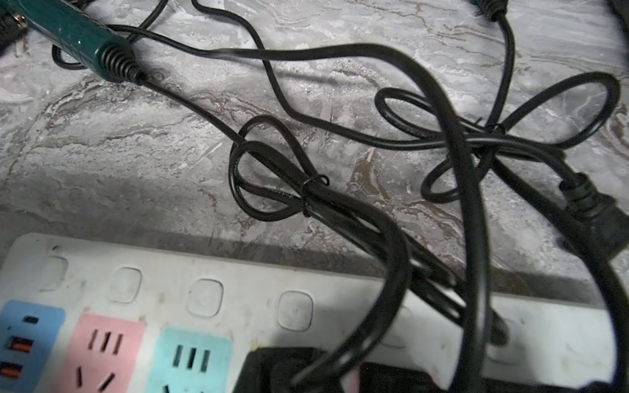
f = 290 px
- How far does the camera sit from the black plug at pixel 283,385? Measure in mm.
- It's roughly 77mm from the lens.
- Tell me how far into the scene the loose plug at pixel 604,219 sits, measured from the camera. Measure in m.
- Maybe 0.158m.
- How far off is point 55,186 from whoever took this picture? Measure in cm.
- Roughly 18.5cm.
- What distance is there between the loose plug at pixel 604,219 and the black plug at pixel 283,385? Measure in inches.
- Just about 7.0in.
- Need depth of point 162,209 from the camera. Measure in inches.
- 7.0in or so.
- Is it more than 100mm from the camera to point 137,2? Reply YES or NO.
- YES.
